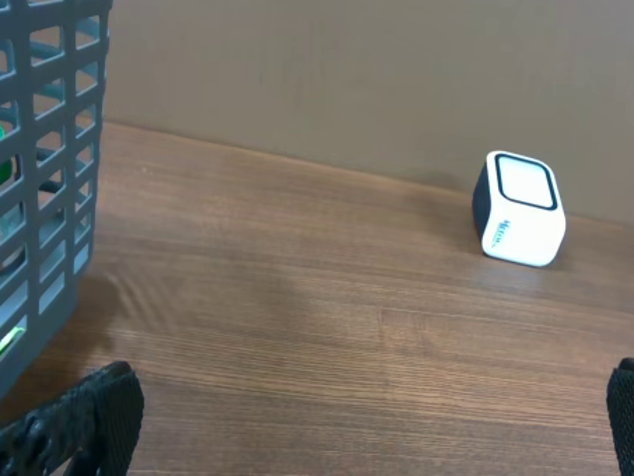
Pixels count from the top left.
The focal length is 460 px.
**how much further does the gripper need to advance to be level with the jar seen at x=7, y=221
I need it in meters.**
0.100 meters

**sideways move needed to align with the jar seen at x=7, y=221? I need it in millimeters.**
left: 157 millimeters

